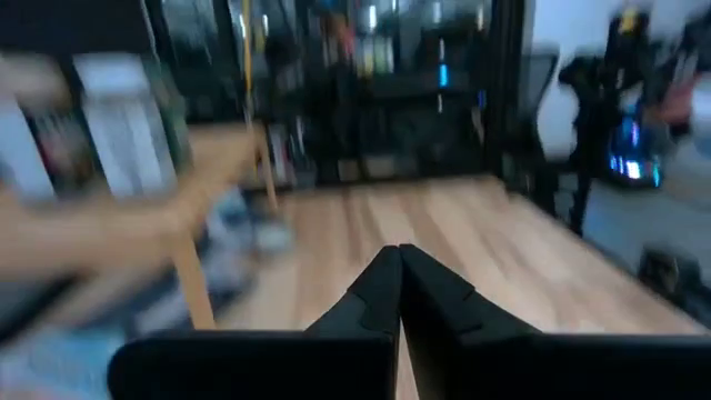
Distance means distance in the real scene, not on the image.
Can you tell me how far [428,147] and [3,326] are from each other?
71.0cm

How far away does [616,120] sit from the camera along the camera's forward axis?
2.384ft

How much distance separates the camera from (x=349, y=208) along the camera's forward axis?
0.702 meters

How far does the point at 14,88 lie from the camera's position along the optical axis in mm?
258

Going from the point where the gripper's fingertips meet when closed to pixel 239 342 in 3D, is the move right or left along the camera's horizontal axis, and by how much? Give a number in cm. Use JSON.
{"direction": "left", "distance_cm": 2.2}

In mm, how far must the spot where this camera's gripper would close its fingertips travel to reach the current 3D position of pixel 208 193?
258

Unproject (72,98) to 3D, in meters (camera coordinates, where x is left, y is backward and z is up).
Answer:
(0.238, -0.295, 0.087)

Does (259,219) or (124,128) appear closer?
(124,128)

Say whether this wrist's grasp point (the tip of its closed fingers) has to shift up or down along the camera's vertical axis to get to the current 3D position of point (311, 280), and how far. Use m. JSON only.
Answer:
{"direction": "down", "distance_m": 0.085}

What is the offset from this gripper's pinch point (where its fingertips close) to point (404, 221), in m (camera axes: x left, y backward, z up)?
(-0.070, -0.519, -0.013)

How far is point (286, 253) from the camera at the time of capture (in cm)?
53.5

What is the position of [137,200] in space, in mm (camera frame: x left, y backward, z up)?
(193, -310, 2)

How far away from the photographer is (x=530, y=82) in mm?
1823

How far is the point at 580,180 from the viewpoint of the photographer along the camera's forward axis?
30.45 inches

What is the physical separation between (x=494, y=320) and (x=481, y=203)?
0.654m

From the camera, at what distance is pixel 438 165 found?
83.9 centimetres

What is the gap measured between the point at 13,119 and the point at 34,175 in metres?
0.043

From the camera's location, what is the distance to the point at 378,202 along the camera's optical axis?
71.7 cm

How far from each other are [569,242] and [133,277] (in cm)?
63.8

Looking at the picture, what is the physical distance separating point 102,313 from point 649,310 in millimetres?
615

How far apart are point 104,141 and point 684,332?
22.04 inches

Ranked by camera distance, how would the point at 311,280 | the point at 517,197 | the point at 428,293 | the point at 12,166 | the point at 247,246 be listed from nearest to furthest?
the point at 428,293, the point at 12,166, the point at 311,280, the point at 247,246, the point at 517,197

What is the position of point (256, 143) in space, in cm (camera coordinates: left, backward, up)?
(15.3, -53.4, 8.8)

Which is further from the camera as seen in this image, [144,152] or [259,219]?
[259,219]

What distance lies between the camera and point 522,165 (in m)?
0.787

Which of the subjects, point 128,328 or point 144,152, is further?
point 128,328

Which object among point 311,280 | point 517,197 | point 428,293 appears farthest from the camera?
point 517,197
